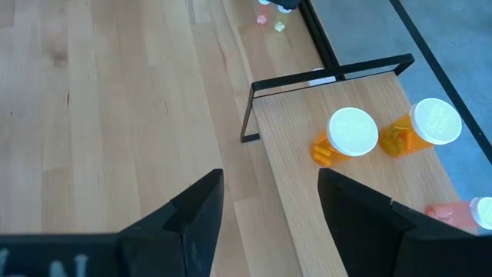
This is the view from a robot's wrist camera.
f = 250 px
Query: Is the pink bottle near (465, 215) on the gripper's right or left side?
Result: right
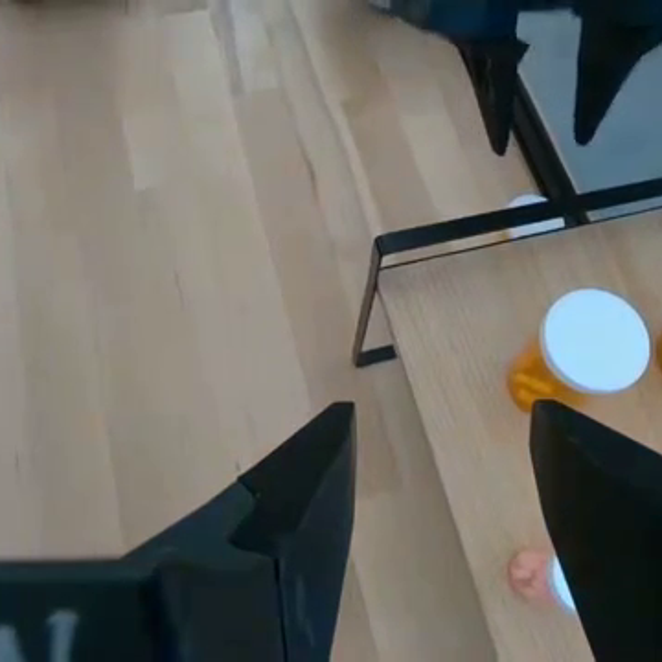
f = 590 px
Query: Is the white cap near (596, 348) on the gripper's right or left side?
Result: right
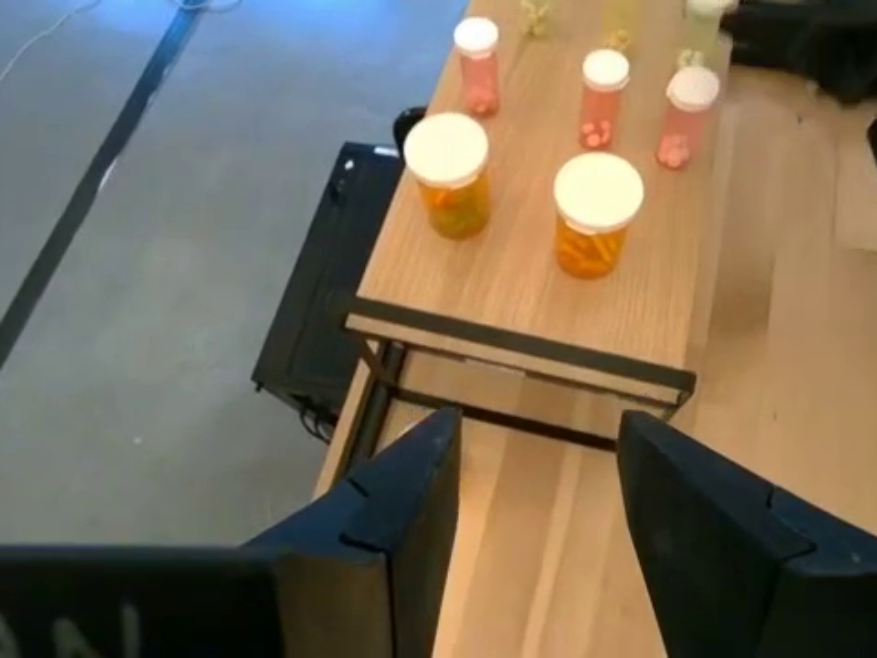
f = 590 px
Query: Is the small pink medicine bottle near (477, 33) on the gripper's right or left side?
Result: left
